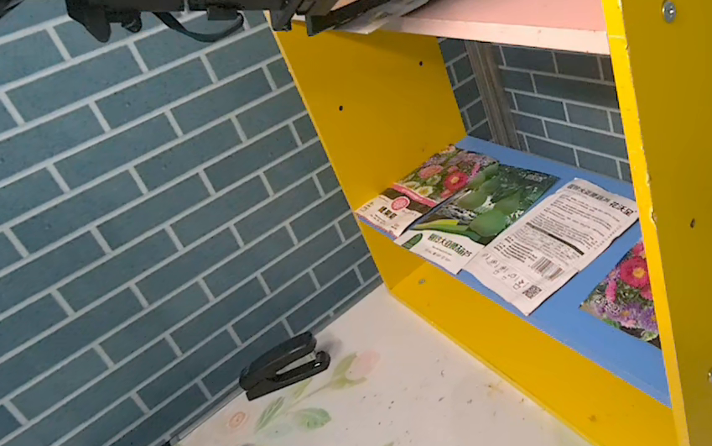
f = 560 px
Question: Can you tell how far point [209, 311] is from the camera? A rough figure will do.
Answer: 87 cm

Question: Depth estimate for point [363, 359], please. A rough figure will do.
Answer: 78 cm

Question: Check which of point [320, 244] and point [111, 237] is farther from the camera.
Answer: point [320, 244]

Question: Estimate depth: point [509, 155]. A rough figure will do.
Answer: 73 cm

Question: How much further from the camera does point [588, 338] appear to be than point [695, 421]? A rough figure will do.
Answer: 7 cm

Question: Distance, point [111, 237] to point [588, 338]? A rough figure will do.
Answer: 58 cm

